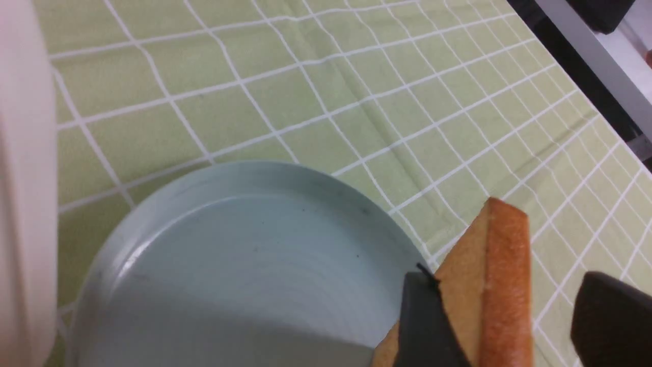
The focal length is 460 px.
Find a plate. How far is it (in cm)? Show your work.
Pixel: (250, 268)
Opposite edges: (92, 264), (415, 264)
Apparent span = 415 - 92 = 323 px
True span: about 17.9 cm
Distance from the camera = focal length * true span / apparent span = 460 * 17.9 / 323 = 25.5 cm
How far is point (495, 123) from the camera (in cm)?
48.4
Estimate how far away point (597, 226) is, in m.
0.47
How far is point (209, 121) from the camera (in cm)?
29.3
